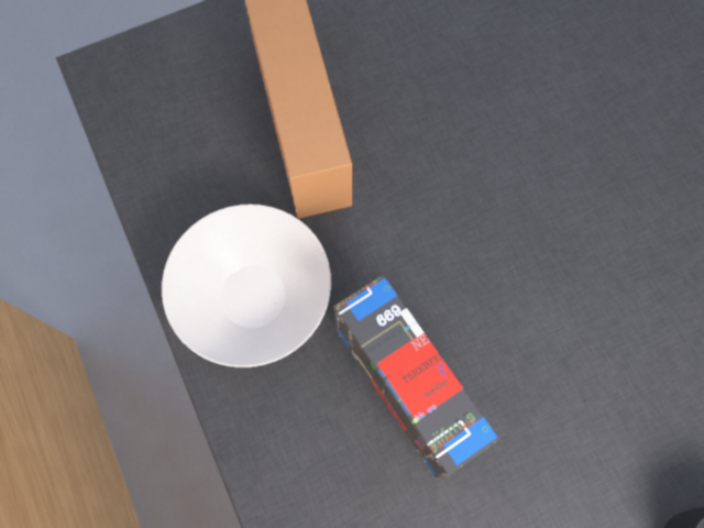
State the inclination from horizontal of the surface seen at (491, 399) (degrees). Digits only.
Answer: 0
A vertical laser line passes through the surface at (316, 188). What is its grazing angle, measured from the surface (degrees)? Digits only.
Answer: 0
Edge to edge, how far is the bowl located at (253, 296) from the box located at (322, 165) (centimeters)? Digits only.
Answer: 1.5
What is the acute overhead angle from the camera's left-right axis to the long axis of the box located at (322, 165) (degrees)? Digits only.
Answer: 76
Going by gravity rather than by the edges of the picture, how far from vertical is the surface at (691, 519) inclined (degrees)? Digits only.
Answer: 2
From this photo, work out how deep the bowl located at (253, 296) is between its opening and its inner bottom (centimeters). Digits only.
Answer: 4.6
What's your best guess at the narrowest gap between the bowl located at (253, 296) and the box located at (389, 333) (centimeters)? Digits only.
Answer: 1.0
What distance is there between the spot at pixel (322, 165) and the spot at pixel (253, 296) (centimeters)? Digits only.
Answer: 15.0
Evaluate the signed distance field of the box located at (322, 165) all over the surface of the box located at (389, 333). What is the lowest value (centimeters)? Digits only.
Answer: 10.3
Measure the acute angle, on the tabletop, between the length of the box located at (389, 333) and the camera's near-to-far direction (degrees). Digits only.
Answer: 34
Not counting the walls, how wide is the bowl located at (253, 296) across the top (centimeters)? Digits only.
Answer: 15.0
